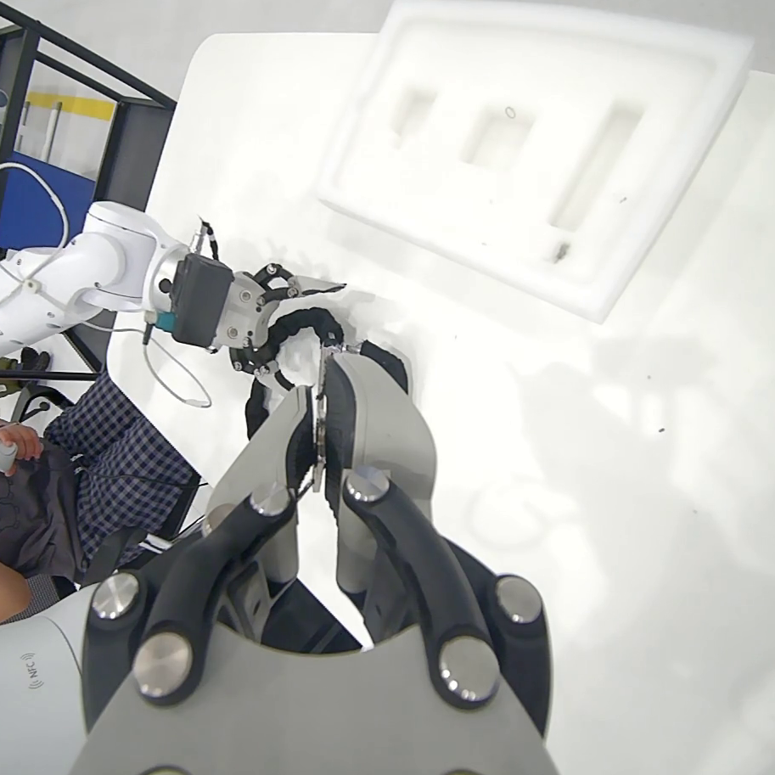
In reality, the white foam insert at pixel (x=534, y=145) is 20.6 centimeters wide.
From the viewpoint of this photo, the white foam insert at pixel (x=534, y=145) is 30.7 centimeters away.
